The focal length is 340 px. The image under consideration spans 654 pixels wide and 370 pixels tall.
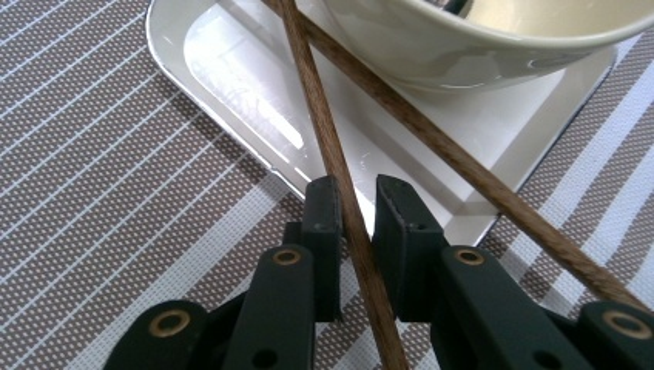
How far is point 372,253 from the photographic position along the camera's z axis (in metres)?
0.093

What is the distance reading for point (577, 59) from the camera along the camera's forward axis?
3.48 inches

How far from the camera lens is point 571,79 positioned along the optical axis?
0.477ft

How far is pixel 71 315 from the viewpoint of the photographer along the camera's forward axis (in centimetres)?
11.7

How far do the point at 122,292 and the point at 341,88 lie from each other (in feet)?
0.376

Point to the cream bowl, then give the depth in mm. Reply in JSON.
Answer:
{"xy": [465, 47], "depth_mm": 83}

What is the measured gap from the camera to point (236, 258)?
12.6 centimetres

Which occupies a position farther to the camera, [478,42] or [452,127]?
[452,127]

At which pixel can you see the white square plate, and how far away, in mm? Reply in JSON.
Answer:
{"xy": [233, 85], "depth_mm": 138}

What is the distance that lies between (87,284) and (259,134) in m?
0.083

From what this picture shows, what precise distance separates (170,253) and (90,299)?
0.031 metres

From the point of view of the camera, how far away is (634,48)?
0.161 m

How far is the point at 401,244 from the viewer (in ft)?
0.240

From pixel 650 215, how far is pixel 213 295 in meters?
0.184

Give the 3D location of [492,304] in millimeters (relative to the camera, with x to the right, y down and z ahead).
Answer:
(28, 20, 55)

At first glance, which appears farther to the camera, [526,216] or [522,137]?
[522,137]

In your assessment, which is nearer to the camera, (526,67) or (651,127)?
(526,67)

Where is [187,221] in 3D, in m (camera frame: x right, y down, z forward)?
(-0.053, 0.014, 0.127)

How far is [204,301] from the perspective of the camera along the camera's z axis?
122mm
